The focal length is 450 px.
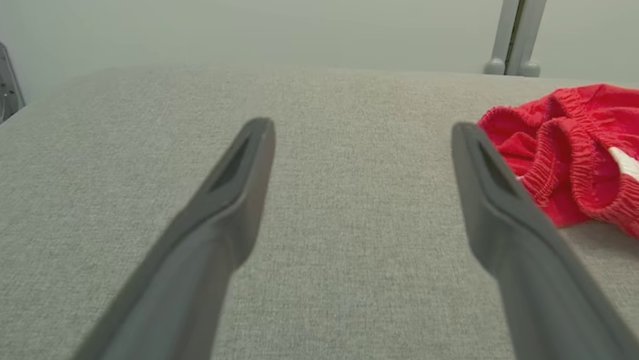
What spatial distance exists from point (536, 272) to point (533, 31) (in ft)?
2.879

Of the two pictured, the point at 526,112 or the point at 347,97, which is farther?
the point at 347,97

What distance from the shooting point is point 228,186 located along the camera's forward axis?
0.087 m

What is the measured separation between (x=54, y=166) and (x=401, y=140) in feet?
0.875

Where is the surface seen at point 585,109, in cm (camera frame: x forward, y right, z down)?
(29.6, 18.7, -4.8)

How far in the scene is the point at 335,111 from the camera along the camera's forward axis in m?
0.394

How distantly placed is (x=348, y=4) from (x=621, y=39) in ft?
1.771

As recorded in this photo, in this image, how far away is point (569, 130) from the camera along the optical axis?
0.875 ft

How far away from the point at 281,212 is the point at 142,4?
695mm

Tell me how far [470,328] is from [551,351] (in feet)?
0.607

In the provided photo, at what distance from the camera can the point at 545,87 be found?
17.76 inches

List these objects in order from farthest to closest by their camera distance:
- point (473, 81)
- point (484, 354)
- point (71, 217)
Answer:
1. point (473, 81)
2. point (71, 217)
3. point (484, 354)

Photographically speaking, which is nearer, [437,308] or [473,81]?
[437,308]

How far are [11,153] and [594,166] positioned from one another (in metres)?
0.428

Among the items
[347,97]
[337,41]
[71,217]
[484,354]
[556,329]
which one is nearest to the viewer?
[556,329]

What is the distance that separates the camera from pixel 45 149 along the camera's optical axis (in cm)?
36.5

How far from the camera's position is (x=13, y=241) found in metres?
0.286

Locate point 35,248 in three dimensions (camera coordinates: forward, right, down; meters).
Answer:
(0.280, -0.169, 0.040)

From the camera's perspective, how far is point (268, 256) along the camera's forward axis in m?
0.269

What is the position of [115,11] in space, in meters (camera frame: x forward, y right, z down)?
(0.821, -0.387, -0.318)

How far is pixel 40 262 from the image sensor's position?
10.71 inches

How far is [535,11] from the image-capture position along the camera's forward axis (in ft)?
2.556

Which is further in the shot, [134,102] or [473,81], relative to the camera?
[473,81]
